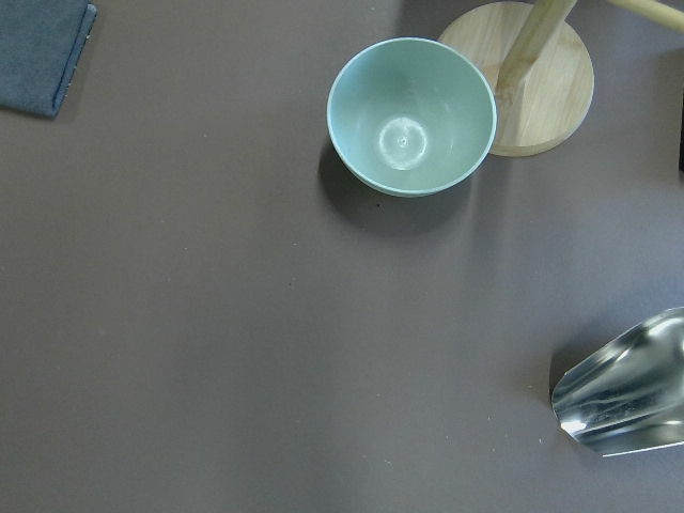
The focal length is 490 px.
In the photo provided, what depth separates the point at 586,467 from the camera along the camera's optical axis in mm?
399

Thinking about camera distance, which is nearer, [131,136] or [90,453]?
[90,453]

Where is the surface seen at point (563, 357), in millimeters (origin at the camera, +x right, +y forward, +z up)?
(186, 415, -87)

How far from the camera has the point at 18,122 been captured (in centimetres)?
45.2

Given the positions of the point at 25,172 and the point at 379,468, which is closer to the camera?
the point at 379,468

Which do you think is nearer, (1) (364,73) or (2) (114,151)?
(1) (364,73)

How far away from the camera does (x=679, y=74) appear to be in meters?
0.460

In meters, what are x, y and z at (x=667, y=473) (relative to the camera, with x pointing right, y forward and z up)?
(0.264, 0.398, -0.178)

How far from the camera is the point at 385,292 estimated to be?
424mm

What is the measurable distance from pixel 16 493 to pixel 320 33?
0.475 m

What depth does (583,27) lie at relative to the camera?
46.9cm

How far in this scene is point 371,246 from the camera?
16.97 inches

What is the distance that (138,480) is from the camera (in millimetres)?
397

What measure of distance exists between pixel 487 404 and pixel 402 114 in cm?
26.0

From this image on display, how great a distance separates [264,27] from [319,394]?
0.342m

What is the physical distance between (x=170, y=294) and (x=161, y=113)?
16.7 centimetres

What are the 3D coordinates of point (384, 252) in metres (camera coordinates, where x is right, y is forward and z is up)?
(0.037, 0.430, 0.002)

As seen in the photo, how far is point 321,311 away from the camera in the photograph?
0.421m

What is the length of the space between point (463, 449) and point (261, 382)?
174mm

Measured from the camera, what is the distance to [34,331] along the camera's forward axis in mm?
418

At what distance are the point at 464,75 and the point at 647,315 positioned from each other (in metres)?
0.257
